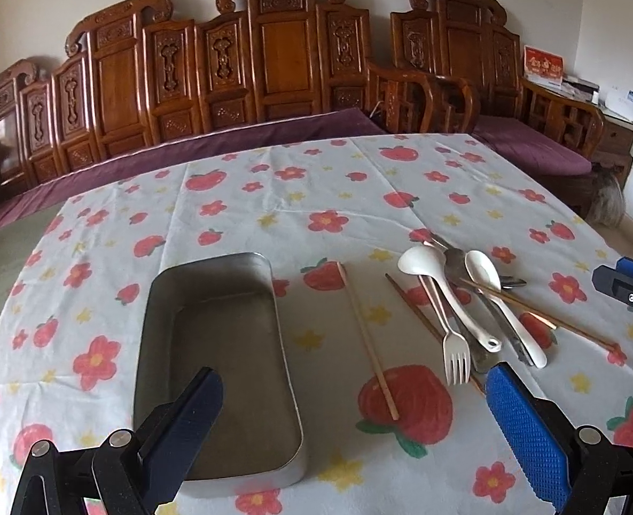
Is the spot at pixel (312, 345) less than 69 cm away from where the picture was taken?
yes
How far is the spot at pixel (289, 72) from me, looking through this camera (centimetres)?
115.3 cm, roughly.
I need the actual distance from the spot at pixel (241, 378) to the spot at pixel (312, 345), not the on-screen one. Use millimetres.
They're about 72 mm apart.
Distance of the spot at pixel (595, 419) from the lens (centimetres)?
Maybe 19.2 cm.
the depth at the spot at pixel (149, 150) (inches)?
Depth: 43.6 in.
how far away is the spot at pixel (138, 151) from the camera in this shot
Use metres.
Looks like 1.118 m.
